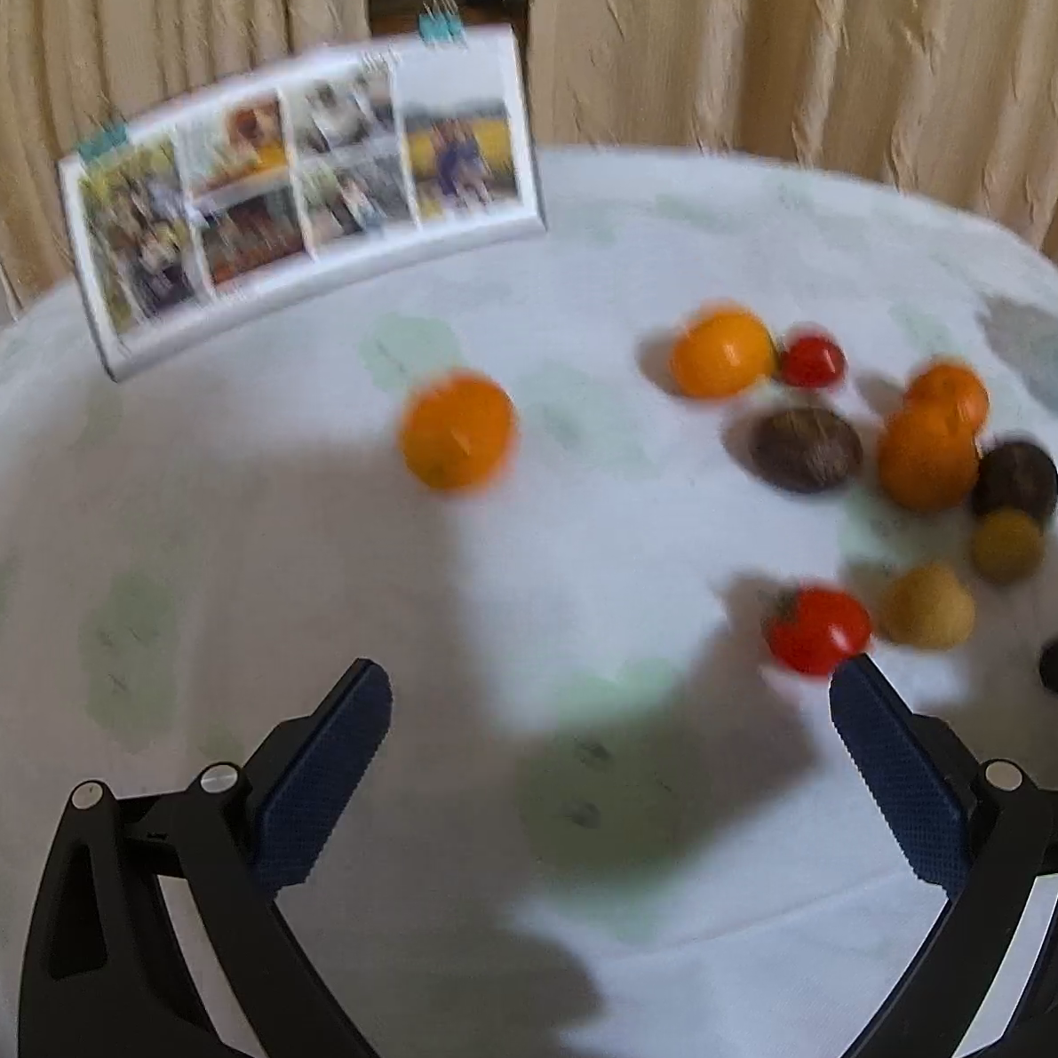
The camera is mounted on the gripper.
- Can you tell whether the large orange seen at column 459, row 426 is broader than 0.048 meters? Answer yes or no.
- no
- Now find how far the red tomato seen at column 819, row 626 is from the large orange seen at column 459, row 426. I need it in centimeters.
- About 11.1 centimeters apart.
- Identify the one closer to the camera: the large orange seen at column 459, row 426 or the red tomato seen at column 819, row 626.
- The nearer one is the red tomato.
